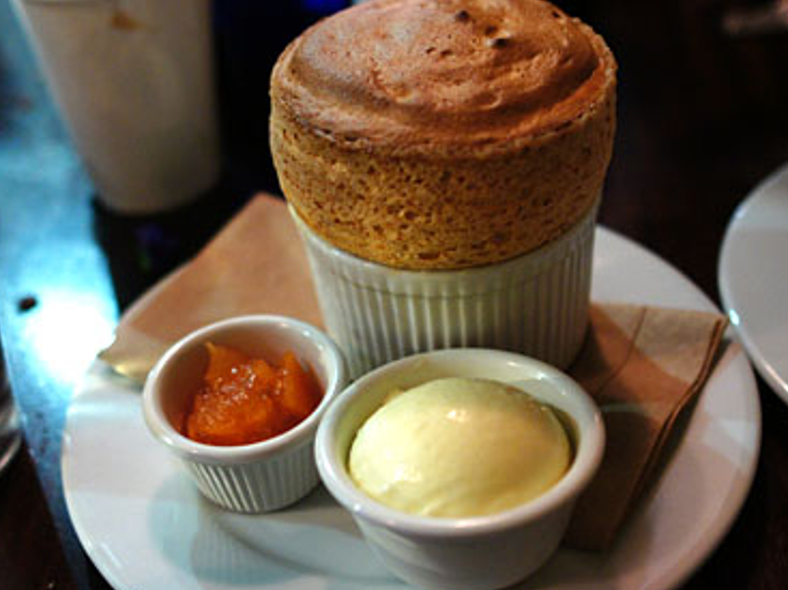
> What length does the small white ramekin near <456, 301> have?
1: 3 inches
2: 2 inches
1
